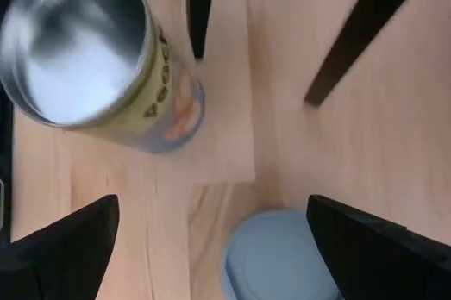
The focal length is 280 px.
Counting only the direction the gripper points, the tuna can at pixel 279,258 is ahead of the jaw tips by 22 mm.
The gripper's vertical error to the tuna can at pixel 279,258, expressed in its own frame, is 45 mm down.
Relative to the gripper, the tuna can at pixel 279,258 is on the right.
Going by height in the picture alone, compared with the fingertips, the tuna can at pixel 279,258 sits lower.
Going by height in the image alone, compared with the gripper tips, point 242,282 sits lower.
